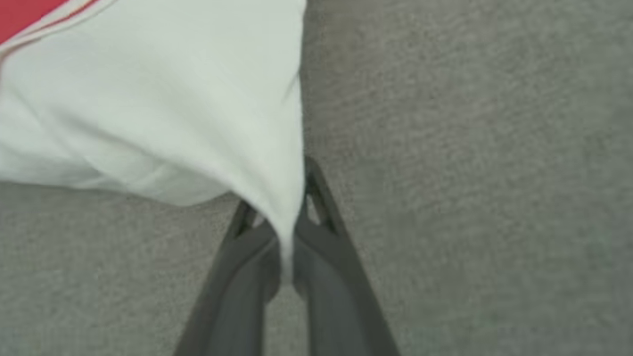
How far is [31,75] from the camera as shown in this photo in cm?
12.1

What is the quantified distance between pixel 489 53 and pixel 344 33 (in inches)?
1.74

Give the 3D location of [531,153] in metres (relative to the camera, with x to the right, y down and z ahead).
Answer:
(0.059, -0.007, 0.128)

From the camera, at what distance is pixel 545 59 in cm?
13.0

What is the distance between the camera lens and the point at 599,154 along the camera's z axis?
12.5cm

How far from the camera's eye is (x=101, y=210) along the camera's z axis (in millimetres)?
153

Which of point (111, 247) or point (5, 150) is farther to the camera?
point (111, 247)

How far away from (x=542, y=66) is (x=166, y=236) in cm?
12.8

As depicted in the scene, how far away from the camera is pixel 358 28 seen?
0.143m

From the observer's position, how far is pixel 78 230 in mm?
154

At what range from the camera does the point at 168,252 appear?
0.146 meters

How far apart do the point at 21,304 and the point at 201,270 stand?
0.074 meters

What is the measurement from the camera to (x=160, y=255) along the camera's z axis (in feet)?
0.481

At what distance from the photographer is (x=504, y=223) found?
12.8 cm

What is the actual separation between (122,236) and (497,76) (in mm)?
132

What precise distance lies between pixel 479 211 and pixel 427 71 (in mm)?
44

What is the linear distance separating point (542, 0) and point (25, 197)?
19.1cm

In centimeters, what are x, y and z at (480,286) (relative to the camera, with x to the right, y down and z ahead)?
(4.4, 2.9, 12.7)

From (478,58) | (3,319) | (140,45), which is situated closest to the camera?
(140,45)

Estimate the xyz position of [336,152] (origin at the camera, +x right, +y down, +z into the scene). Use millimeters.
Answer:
(6, -8, 139)

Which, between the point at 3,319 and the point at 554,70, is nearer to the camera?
the point at 554,70

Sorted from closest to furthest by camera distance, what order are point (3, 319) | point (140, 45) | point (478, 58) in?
point (140, 45), point (478, 58), point (3, 319)

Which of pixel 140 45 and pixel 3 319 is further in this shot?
pixel 3 319
